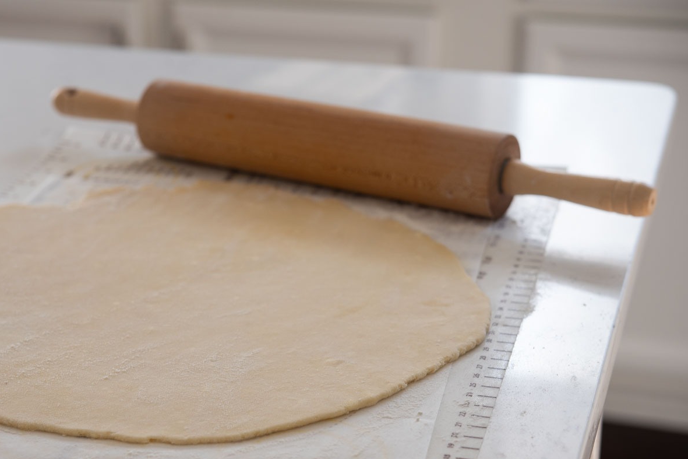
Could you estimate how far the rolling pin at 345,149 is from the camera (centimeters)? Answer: The rolling pin at 345,149 sits about 93.5cm away.
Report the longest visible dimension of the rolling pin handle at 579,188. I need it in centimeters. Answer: Estimated 10.3cm.
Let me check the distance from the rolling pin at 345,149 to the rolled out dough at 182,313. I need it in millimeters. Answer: 206mm
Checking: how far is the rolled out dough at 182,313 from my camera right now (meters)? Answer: The rolled out dough at 182,313 sits about 0.801m away.
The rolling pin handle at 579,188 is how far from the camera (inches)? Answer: I'd estimate 34.7in.
